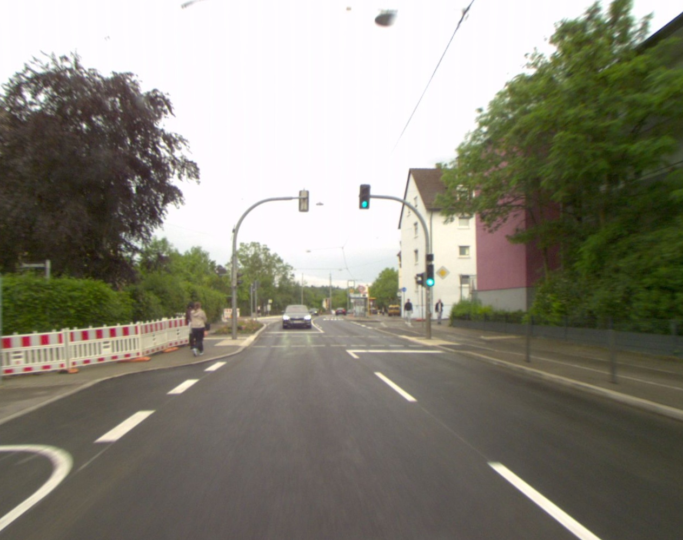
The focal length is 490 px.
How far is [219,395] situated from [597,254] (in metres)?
13.4

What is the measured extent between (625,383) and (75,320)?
14.1 m

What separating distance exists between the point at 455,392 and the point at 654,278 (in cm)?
889

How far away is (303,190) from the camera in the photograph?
796 inches

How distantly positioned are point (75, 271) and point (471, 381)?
12.3m

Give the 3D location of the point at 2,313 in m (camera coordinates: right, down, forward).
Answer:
(-9.20, 1.16, 12.46)

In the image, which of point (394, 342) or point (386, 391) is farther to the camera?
point (394, 342)

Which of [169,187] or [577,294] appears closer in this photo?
[577,294]

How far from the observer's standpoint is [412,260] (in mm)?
50707

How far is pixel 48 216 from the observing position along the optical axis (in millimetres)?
14940

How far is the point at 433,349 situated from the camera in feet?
55.1

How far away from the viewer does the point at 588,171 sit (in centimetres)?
1538

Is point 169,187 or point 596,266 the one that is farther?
point 169,187

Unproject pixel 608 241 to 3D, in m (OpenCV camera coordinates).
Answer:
(8.33, -0.86, 16.56)

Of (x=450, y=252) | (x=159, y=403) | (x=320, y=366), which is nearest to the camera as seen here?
(x=159, y=403)

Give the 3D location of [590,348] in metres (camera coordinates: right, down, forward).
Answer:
(8.10, 2.64, 16.94)

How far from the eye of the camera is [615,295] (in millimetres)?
15746

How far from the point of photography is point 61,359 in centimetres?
1374

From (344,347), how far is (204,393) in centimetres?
877

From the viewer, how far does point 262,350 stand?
17142 millimetres

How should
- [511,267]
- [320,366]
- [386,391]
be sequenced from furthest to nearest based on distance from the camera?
1. [511,267]
2. [320,366]
3. [386,391]

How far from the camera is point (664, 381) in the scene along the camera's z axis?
1042 cm

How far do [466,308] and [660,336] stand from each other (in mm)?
14928
